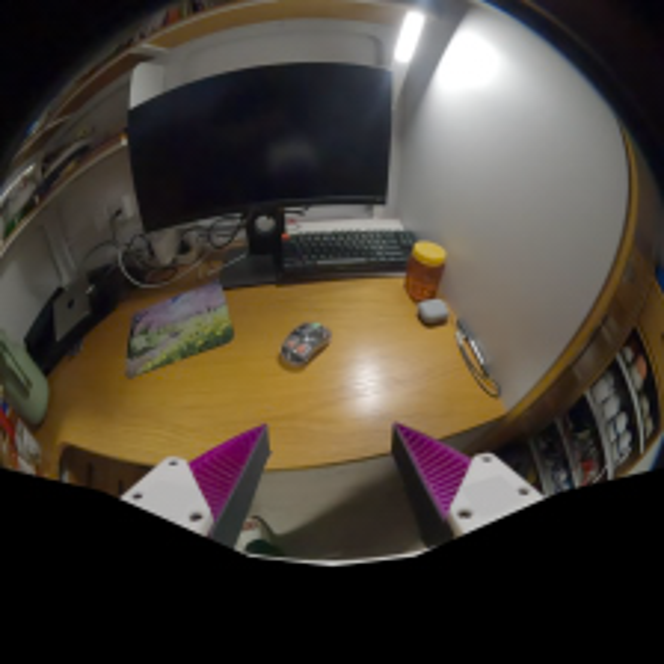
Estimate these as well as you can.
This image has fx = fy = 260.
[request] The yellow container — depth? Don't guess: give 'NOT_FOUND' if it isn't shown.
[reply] Its depth is about 51.5 cm.
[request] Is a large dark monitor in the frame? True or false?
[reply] True
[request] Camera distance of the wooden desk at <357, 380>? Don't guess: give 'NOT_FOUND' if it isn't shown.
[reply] Estimated at 43.0 cm.
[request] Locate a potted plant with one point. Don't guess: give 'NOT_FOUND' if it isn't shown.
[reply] NOT_FOUND
